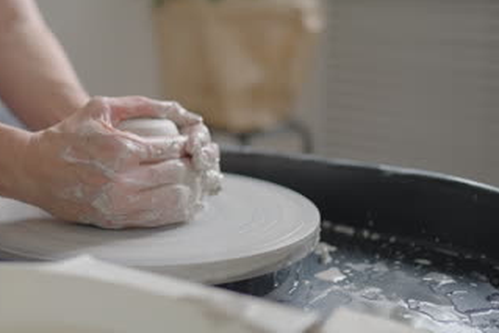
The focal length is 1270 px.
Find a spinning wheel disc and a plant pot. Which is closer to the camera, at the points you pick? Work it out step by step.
Spinning wheel disc: pixel (172, 249), depth ≈ 95.0 cm
Plant pot: pixel (238, 55), depth ≈ 224.5 cm
Depths: 95.0 < 224.5
Answer: spinning wheel disc
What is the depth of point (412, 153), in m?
2.376
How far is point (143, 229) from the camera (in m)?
0.996
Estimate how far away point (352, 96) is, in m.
2.483
